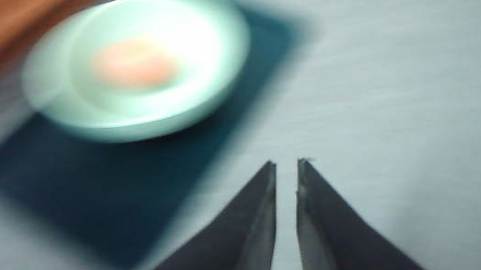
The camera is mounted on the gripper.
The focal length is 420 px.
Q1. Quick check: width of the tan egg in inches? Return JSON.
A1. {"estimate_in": 1.7}

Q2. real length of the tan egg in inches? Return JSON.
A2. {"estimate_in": 2.5}

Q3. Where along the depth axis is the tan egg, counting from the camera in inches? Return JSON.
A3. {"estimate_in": 14.1}

